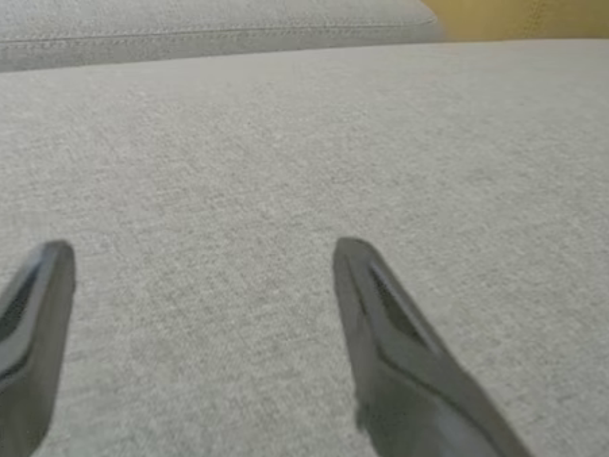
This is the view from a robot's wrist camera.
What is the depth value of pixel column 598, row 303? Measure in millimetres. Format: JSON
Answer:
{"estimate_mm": 204}
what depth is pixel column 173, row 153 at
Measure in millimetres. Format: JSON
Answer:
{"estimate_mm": 234}
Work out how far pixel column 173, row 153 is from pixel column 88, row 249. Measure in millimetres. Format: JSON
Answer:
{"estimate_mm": 67}
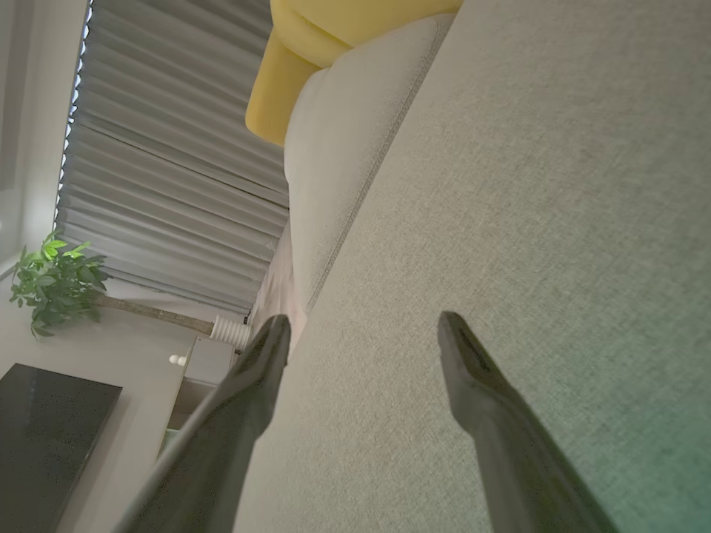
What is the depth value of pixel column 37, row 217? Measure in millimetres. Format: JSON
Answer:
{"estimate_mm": 3385}
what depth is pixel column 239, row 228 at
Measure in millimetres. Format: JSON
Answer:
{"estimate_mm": 3801}
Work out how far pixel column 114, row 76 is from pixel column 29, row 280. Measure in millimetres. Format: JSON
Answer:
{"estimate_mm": 1808}
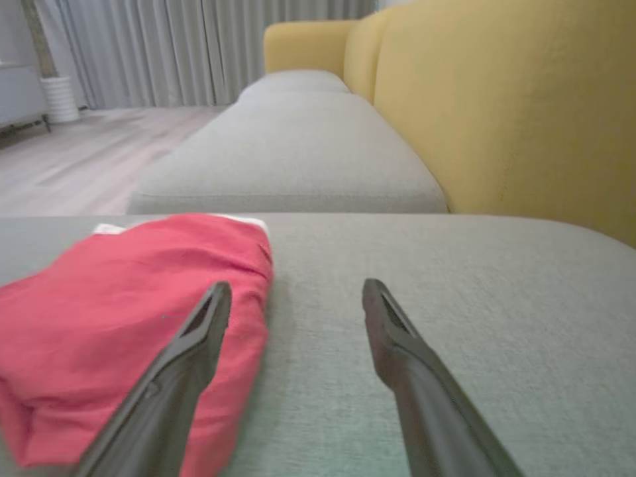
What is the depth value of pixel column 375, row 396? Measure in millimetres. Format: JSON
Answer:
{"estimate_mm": 168}
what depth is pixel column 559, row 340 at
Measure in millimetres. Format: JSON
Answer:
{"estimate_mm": 214}
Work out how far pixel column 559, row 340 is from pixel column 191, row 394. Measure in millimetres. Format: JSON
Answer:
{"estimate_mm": 235}
